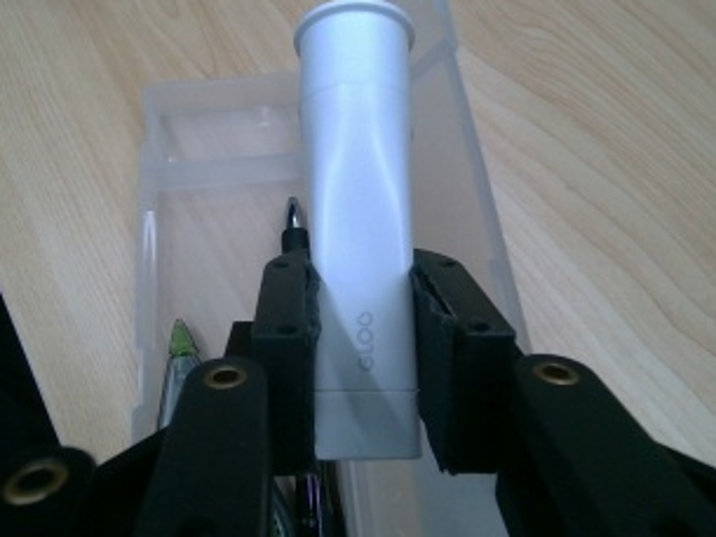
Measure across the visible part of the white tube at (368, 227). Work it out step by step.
Actual size: about 1.8 cm
Endpoints: (314, 229), (410, 227)
Apparent size = sqrt((410 - 314)^2 + (229 - 227)^2) = 96 px
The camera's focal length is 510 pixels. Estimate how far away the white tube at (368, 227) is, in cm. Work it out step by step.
Distance = focal length * actual size / apparent size = 510 * 1.8 / 96 = 9.6 cm
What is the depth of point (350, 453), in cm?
9.0
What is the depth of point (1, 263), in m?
0.212
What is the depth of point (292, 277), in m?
0.092
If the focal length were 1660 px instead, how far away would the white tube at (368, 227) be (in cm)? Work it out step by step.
Distance = focal length * actual size / apparent size = 1660 * 1.8 / 96 = 31.1 cm
